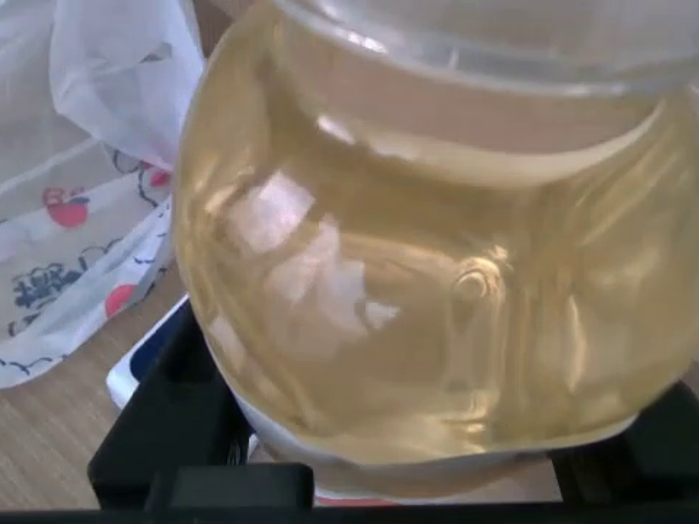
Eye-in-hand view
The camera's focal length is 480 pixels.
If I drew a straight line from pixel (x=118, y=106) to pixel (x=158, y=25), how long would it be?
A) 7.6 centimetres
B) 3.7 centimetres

A)

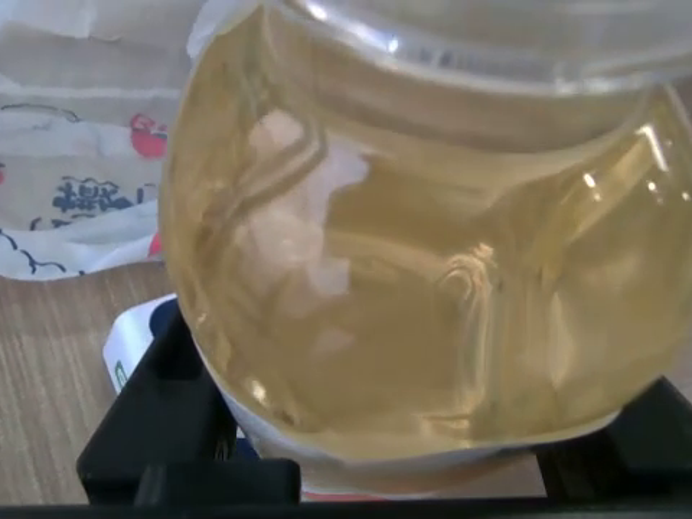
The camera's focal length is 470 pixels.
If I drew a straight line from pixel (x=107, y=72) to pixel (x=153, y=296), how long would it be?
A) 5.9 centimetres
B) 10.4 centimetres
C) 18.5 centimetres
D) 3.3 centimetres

C)

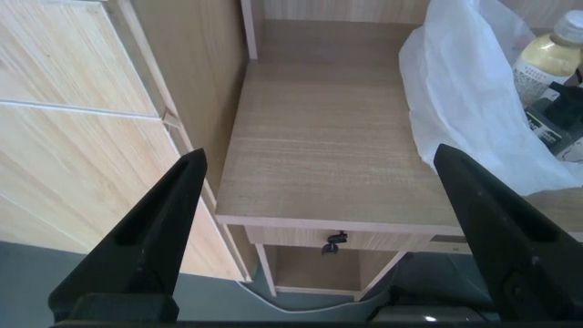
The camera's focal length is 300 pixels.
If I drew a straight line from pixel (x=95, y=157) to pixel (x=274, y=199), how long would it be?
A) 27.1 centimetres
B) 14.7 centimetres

A)

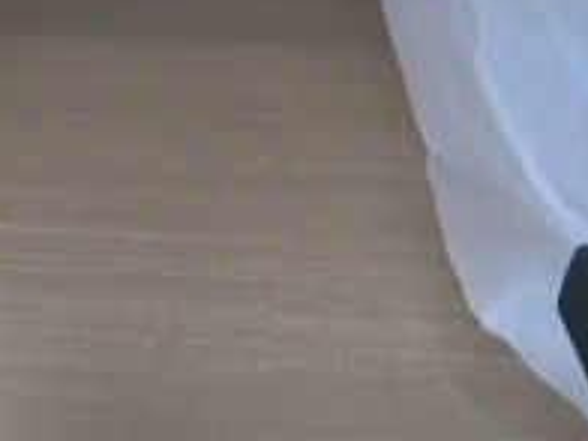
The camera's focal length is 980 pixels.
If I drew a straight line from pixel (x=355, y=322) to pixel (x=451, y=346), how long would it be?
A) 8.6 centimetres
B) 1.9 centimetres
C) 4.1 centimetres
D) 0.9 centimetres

C)

